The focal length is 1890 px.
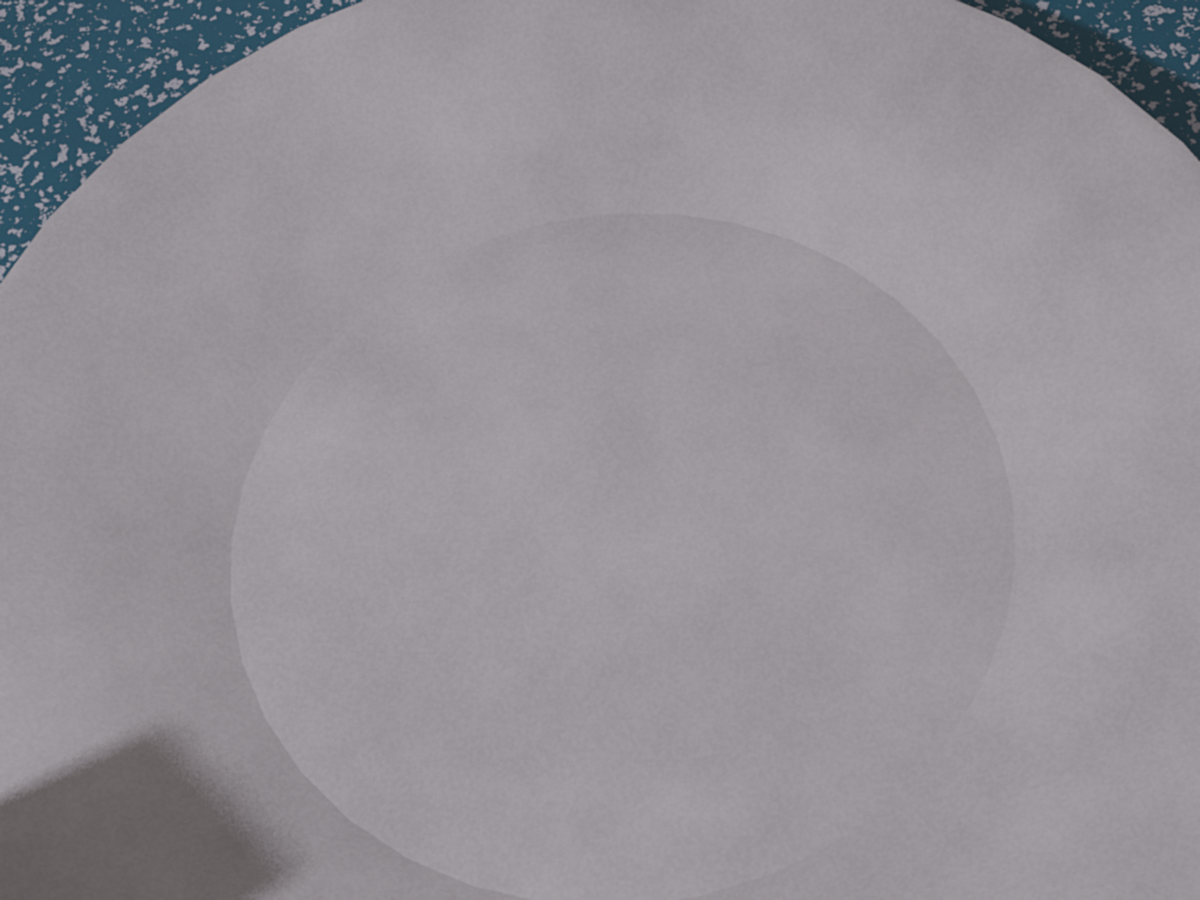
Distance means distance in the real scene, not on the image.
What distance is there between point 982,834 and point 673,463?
0.263 feet

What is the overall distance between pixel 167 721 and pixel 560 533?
0.069 meters

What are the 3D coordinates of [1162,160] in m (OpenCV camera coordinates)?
(0.093, -0.048, 0.314)

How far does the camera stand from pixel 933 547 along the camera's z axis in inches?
11.85

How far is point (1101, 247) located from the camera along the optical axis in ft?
1.031

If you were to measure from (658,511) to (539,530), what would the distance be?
0.020 metres

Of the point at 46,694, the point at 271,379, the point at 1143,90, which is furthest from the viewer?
the point at 1143,90

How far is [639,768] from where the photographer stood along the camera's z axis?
0.939ft

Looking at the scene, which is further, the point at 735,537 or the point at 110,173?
the point at 110,173

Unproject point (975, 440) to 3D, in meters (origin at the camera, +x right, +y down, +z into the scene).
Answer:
(0.062, -0.002, 0.310)

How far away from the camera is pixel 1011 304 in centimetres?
31.8

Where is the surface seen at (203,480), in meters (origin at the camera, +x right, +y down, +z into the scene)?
(-0.067, 0.005, 0.318)

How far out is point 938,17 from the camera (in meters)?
0.335

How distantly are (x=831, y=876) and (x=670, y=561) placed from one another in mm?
58

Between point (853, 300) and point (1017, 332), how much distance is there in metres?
0.029

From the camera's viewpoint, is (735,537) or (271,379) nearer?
(735,537)

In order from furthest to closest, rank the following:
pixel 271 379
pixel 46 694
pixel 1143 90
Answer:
pixel 1143 90
pixel 271 379
pixel 46 694

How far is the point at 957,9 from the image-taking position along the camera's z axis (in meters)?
0.334

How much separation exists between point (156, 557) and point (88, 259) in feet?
0.184

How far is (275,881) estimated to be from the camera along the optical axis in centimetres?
27.7

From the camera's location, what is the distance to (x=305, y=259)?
0.337 meters

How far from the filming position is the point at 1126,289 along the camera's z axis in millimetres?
310
